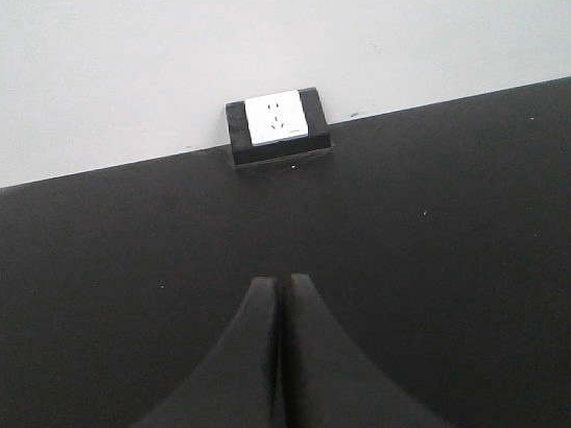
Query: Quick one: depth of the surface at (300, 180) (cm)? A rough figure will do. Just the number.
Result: 68
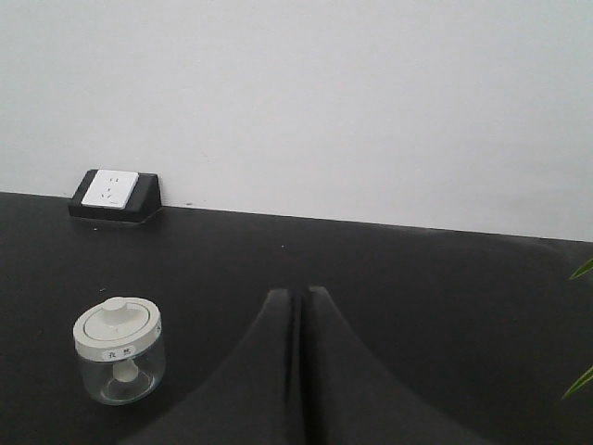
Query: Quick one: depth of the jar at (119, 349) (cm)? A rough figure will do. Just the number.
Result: 42
